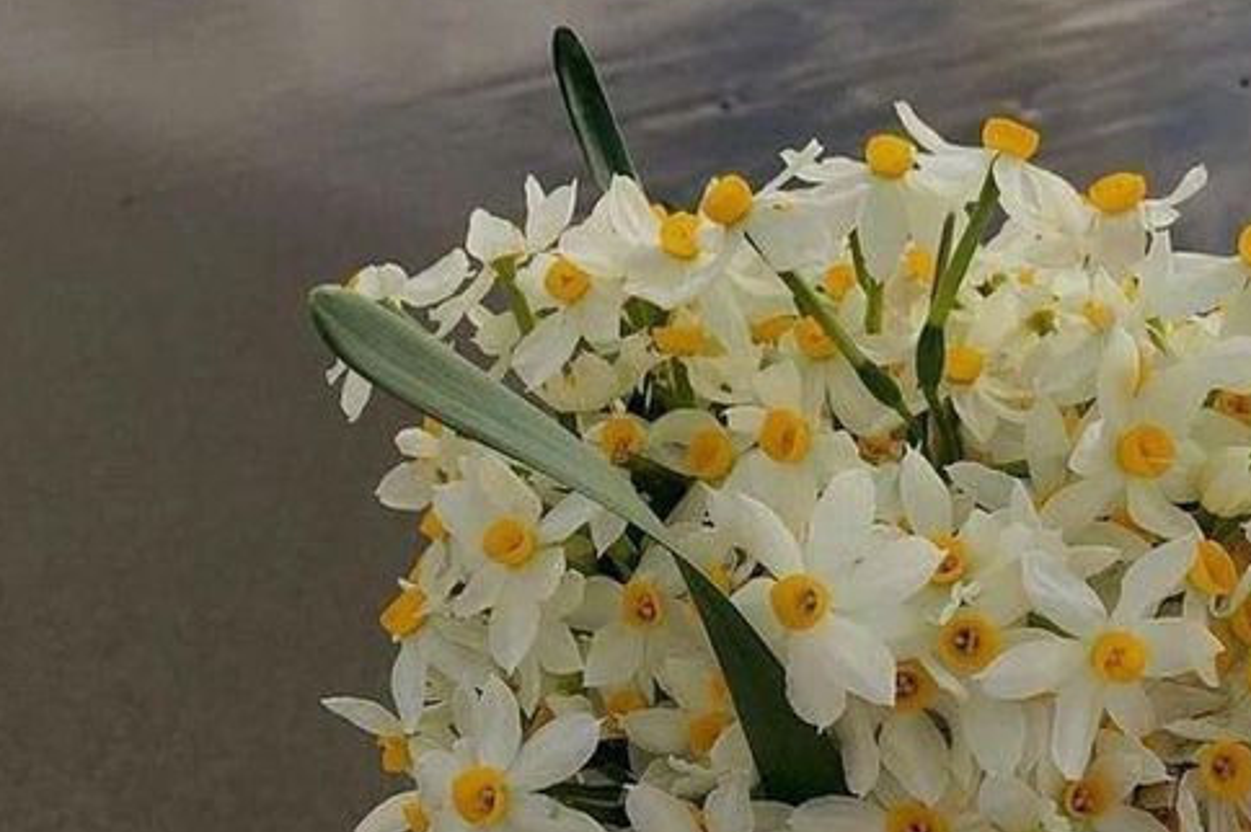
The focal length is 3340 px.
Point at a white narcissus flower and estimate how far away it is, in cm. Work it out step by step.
Location: (830, 592)
Edges: (820, 494), (843, 709)
Apparent span = √((843 − 820)² + (709 − 494)²) = 216 px
Physical span ≈ 4.2 cm
Distance = focal length × physical span ÷ apparent span = 3340 × 4.2 ÷ 216 = 64.9 cm
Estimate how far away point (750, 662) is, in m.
0.65
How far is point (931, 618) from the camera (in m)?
0.65
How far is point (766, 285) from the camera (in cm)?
69.4
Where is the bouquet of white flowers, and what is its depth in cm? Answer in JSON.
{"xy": [973, 768], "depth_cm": 65.9}
